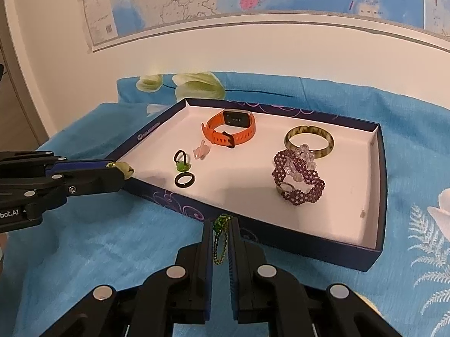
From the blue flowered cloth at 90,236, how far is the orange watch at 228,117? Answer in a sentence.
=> As the crow flies, the blue flowered cloth at 90,236 to the orange watch at 228,117 is 23.5 centimetres.
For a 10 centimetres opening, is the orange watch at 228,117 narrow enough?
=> yes
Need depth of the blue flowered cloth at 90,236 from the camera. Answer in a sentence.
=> The blue flowered cloth at 90,236 is at a depth of 21.1 centimetres.
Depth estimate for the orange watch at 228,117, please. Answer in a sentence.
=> The orange watch at 228,117 sits 32.7 centimetres from the camera.
